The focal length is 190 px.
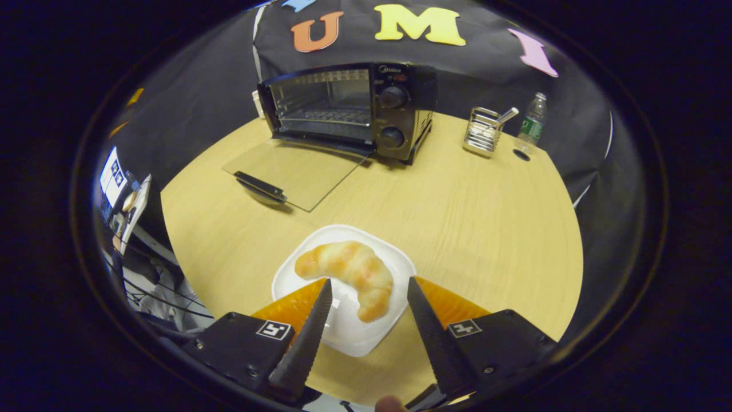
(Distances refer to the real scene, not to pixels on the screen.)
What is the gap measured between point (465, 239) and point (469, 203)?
0.068 metres

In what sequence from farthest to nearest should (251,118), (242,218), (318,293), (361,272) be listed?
(251,118) > (242,218) > (361,272) > (318,293)

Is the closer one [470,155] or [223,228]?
[223,228]

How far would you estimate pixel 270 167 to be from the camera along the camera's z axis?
12.93 inches

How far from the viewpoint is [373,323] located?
14.1 centimetres

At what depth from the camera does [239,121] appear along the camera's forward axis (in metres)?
0.657

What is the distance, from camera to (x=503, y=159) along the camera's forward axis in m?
0.310

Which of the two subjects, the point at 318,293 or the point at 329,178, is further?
the point at 329,178

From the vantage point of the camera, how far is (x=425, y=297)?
0.343 ft

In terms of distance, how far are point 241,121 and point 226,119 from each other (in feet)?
0.369

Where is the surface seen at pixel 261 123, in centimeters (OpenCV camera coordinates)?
(-40.6, -37.7, 54.6)

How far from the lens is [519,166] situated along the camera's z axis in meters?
0.293

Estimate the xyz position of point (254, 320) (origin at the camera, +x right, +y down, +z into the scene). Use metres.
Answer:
(-0.057, 0.064, 0.064)

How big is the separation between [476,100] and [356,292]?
0.745m

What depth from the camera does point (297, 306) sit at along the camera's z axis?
0.314 feet

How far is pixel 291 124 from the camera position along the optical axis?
35.1 cm

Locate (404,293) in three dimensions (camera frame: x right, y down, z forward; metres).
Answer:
(0.037, 0.092, 0.161)

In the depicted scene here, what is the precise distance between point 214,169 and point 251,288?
413mm

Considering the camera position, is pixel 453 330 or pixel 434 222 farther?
pixel 434 222

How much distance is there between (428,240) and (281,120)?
416mm

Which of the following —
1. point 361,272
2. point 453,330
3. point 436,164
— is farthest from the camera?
point 436,164

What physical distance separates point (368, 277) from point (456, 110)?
0.713 metres

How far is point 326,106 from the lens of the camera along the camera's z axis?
42.0 cm
